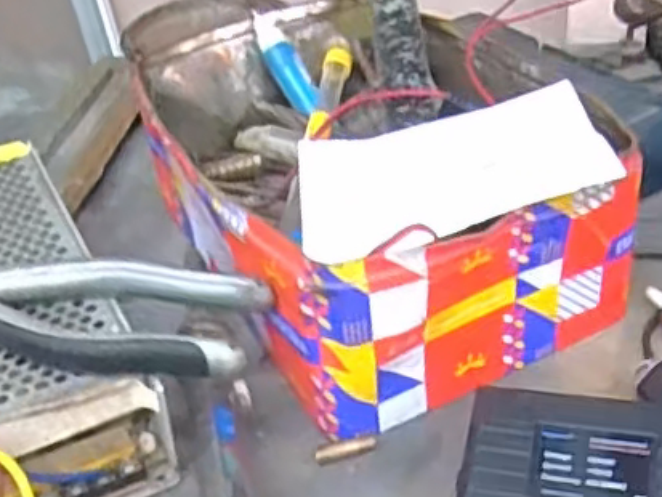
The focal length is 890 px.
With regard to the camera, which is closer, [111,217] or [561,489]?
[561,489]

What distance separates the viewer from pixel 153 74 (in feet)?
1.497

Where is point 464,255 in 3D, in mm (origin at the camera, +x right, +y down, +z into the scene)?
(47, 3, 312)

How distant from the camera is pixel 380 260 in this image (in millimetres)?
302

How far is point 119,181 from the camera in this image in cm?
53.4

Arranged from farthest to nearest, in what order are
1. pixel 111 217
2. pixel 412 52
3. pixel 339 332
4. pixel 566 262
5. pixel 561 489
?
pixel 111 217, pixel 412 52, pixel 566 262, pixel 339 332, pixel 561 489

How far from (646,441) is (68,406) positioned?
0.195 m

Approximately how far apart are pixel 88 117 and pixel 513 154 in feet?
1.139

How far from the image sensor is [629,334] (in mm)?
376

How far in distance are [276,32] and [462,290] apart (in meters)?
0.230

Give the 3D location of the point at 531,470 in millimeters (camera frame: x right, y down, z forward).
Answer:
(65, 72, 286)

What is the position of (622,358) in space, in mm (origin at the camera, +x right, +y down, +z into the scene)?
(122, 46, 366)

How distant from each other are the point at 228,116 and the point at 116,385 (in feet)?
0.752

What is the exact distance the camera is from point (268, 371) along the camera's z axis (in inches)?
15.10

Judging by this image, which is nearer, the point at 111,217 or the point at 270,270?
the point at 270,270

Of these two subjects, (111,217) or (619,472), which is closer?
(619,472)

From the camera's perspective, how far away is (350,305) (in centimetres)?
30.6

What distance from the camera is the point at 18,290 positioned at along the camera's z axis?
13.33 inches

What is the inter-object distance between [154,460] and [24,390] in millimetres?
56

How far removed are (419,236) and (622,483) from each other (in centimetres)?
10.4

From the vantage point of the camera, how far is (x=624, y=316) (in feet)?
1.262

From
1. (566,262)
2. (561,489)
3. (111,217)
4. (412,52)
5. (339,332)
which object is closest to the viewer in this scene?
(561,489)

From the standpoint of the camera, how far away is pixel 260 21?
19.35 inches
